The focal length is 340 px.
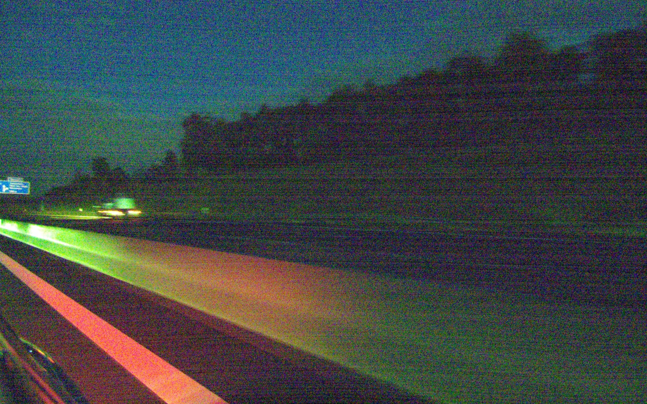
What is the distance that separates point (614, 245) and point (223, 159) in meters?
75.2

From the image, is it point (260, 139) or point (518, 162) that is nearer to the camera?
point (518, 162)

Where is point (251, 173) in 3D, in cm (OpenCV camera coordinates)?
(-1235, -489, 6225)

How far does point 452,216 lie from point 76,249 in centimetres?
2100

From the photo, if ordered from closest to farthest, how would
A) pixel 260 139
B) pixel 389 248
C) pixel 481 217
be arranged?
1. pixel 389 248
2. pixel 481 217
3. pixel 260 139

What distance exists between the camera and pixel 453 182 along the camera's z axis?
27.2 m

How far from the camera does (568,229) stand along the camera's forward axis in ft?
53.9

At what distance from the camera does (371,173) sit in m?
35.7

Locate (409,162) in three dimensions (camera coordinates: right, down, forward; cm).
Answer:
(932, -380, 3453)

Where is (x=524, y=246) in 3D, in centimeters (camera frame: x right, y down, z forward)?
(718, 154, 1171)

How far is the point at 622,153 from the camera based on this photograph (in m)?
22.3

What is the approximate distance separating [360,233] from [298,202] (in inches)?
730

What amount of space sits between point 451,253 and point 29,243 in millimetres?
15737

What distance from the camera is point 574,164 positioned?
912 inches

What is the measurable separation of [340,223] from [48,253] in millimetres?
19089

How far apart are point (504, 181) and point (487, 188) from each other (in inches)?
54.2

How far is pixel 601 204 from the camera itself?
18817 mm

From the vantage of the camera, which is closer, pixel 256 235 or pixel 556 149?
pixel 256 235

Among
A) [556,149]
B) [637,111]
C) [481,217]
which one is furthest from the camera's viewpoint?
[637,111]

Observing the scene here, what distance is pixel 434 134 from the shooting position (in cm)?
5078

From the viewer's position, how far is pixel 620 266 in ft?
25.8

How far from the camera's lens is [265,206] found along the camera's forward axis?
128 ft

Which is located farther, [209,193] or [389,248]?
[209,193]
